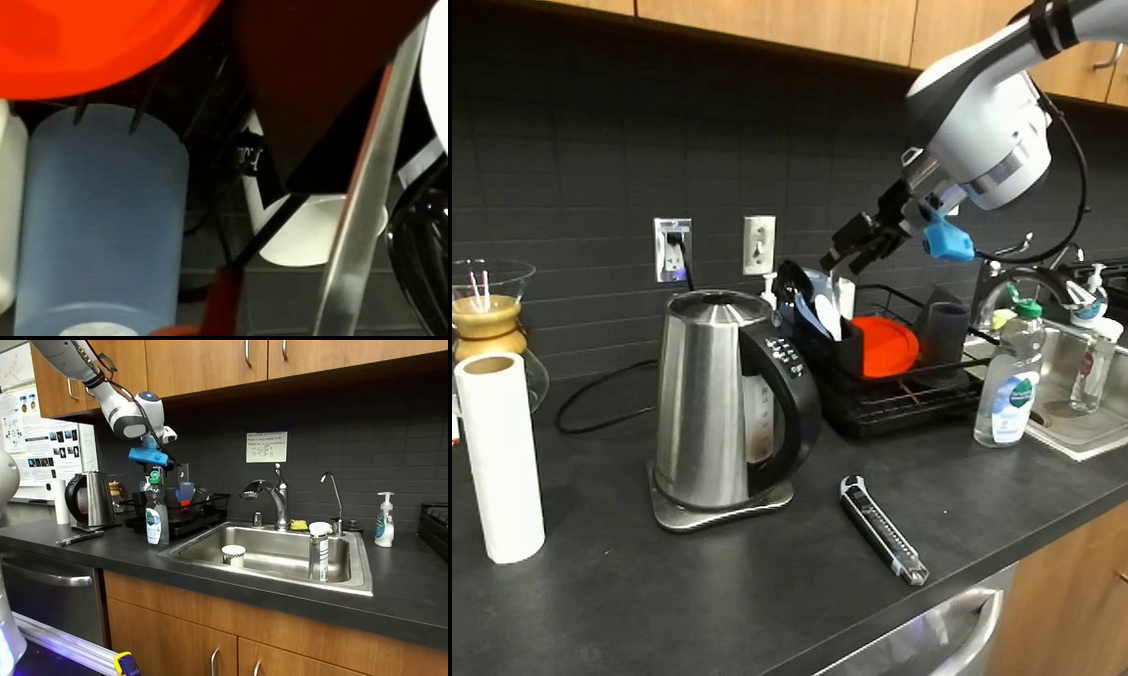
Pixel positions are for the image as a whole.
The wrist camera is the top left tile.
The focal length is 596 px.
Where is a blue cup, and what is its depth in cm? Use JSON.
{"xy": [100, 225], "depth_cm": 27.4}
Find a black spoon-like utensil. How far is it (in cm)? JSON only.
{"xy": [441, 273], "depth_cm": 21.0}
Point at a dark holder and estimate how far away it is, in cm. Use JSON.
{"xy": [341, 37], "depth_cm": 19.1}
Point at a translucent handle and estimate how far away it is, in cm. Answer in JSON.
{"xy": [361, 233], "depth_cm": 16.8}
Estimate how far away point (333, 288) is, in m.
0.166
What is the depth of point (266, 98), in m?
0.228
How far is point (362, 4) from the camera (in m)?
0.182
